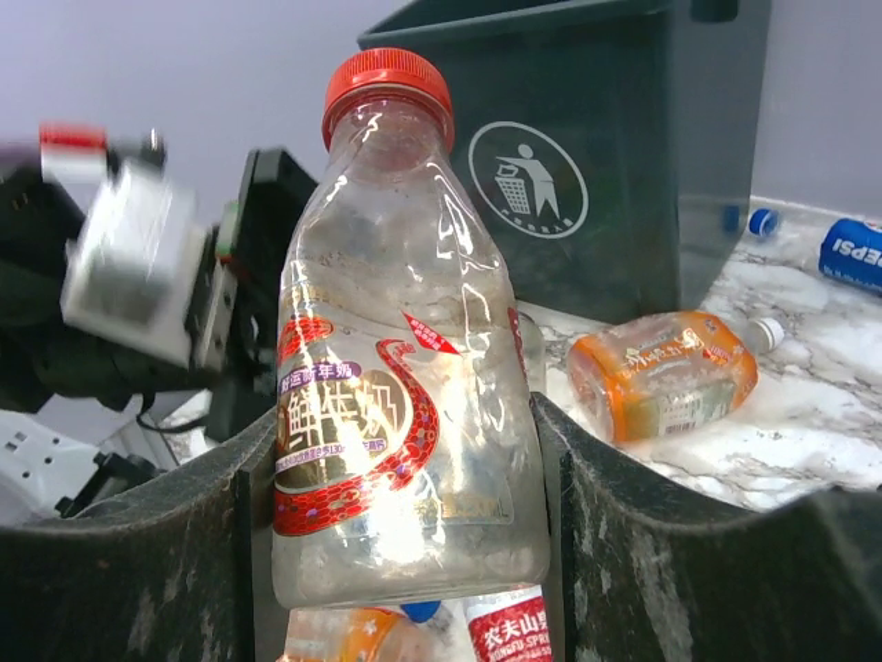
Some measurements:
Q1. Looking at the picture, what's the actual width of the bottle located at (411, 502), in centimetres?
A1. 6 centimetres or so.

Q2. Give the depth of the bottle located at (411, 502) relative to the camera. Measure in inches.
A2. Maybe 4 inches.

